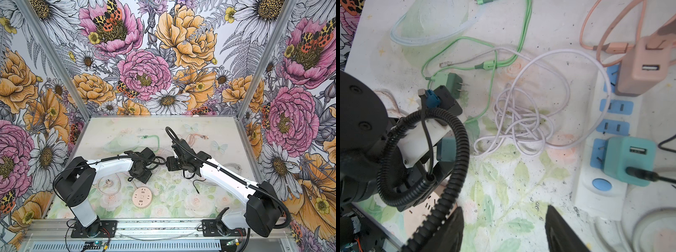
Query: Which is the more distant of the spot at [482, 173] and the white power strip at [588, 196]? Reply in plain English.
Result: The spot at [482, 173], by depth.
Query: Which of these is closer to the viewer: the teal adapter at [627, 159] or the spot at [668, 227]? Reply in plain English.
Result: Going with the teal adapter at [627, 159].
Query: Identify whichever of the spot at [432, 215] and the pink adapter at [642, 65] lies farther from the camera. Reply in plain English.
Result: The pink adapter at [642, 65] is the more distant one.
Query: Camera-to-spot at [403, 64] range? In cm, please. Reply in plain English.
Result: The depth is 34.8 cm.
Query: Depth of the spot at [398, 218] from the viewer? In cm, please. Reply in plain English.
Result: About 29.3 cm.
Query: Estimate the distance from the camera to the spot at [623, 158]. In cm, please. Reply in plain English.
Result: 13.1 cm, roughly.
